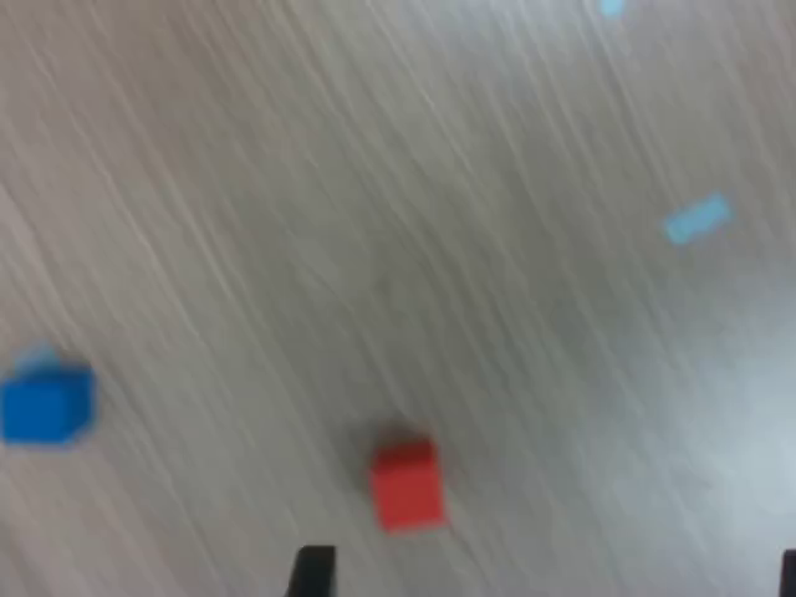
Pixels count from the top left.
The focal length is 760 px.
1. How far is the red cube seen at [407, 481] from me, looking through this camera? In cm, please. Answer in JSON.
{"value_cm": 28.8}
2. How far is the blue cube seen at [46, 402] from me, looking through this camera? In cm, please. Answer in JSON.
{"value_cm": 28.5}
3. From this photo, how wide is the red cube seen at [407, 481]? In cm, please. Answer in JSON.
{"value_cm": 2.7}
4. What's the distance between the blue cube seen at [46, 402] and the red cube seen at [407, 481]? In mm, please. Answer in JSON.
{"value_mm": 138}
